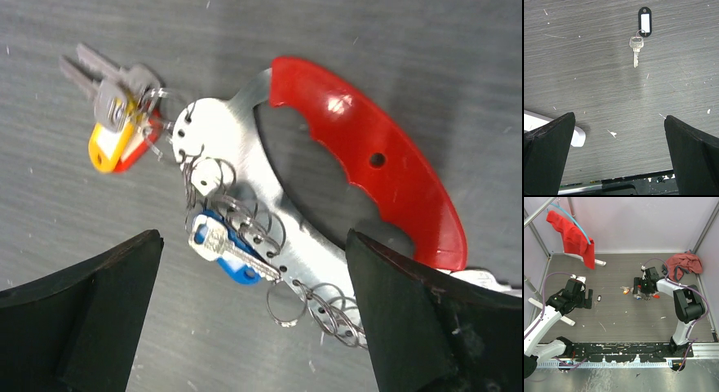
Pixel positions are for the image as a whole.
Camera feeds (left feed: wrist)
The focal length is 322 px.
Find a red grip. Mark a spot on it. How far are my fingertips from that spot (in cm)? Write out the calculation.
Where the fingertips would meet: pixel (252, 238), depth ≈ 14.9 cm
Red grip: pixel (367, 155), depth ≈ 13.0 cm
Forward = object depth − fingertip depth = 13.0 − 14.9 = -1.9 cm
Right of the fingertips ≈ 4.7 cm
Down from the fingertips ≈ -3.6 cm
Straight-line distance = √(forward² + right² + down²) = √((-1.9)² + 4.7² + (-3.6)²) = 6.2 cm
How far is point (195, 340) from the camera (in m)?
0.21
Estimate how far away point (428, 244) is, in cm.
13.4
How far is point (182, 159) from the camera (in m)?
0.16
